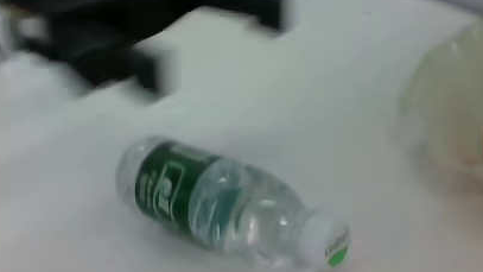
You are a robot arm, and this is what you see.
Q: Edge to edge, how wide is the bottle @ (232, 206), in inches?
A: 2.2 inches
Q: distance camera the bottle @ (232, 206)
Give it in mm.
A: 438 millimeters
